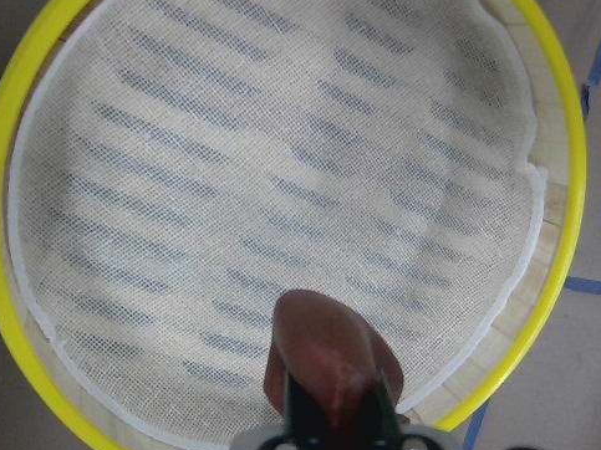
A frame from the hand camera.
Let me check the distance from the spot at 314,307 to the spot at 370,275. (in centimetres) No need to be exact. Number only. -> 9
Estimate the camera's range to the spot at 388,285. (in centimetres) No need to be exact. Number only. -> 26
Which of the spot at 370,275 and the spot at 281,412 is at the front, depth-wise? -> spot at 281,412
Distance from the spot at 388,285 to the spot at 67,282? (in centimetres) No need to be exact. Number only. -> 13
